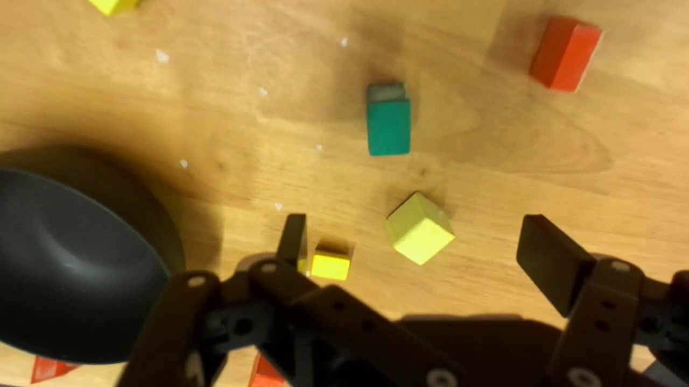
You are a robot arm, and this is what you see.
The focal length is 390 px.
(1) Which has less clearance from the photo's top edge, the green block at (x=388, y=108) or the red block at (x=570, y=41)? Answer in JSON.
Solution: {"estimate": "the red block"}
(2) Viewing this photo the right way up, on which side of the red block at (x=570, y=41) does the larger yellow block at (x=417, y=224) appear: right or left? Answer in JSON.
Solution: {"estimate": "left"}
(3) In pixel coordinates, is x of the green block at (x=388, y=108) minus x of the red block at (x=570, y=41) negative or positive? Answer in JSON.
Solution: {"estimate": "negative"}
